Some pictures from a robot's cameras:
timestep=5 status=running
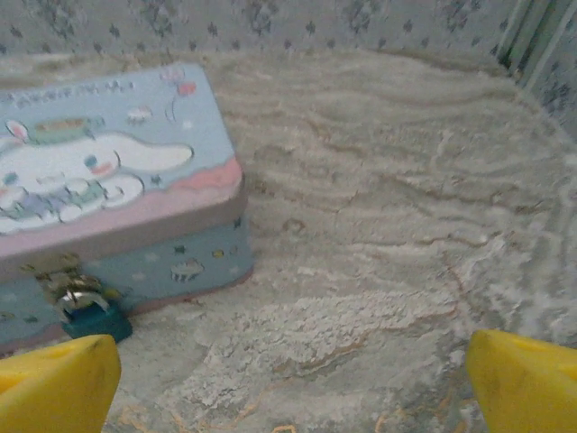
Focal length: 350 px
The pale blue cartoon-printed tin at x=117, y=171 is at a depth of 16.2 centimeters.
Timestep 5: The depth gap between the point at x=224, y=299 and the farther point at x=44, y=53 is 22.6 centimeters.
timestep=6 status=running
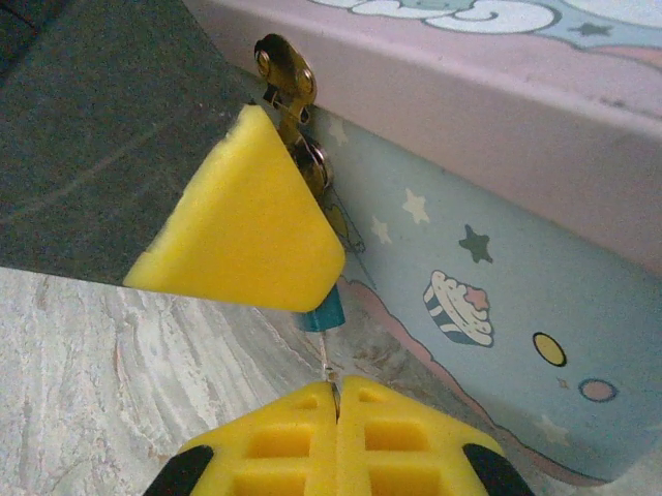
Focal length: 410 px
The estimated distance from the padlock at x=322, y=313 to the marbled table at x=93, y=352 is 18.1 centimeters.
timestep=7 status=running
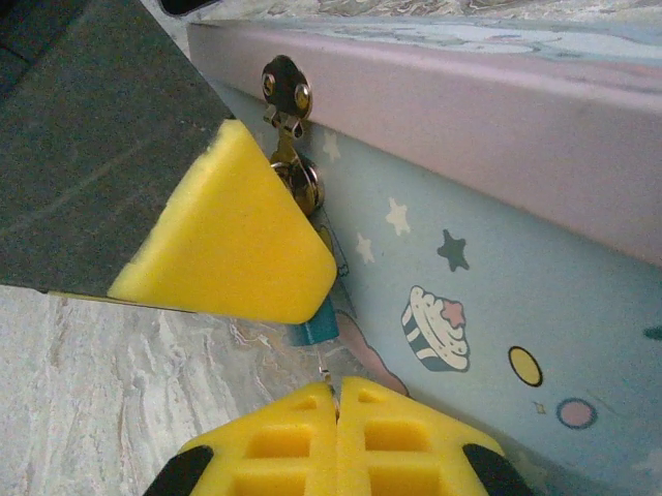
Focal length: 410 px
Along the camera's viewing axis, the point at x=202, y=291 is 6.8 centimeters out.
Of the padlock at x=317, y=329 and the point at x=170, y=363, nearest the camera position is the padlock at x=317, y=329.
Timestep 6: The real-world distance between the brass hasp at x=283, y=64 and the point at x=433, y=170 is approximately 3.8 centimeters.
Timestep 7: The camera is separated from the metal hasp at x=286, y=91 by 8.3 centimeters.
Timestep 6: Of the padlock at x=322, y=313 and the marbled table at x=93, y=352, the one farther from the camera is the marbled table.
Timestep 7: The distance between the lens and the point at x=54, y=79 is 6.2 centimeters.
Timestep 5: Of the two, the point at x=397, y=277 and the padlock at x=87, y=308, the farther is the point at x=397, y=277.
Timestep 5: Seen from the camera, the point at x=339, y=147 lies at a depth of 29.1 centimeters.
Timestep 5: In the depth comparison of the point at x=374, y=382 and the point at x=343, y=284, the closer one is the point at x=374, y=382.
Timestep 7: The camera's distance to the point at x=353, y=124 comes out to 7.0 centimeters.
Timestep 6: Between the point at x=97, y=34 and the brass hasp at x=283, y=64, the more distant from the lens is the brass hasp at x=283, y=64.
